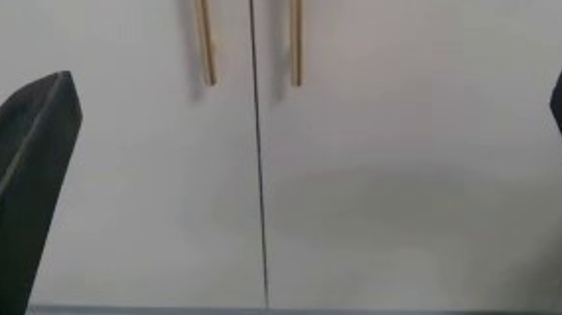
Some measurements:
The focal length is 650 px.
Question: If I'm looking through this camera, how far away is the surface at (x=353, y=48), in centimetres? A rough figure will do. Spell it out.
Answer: sixty centimetres

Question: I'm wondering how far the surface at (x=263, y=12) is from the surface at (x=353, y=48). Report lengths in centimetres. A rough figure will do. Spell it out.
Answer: nine centimetres

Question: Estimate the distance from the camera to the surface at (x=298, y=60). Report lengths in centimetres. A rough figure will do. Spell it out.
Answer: fifty-seven centimetres

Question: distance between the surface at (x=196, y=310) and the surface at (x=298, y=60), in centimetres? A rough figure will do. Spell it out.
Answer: fifty-eight centimetres

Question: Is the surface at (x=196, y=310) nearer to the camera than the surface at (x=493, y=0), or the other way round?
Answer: the surface at (x=493, y=0)

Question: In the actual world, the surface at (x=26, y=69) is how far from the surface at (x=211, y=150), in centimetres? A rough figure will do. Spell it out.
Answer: twenty-one centimetres

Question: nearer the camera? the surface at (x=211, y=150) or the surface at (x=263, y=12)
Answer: the surface at (x=263, y=12)

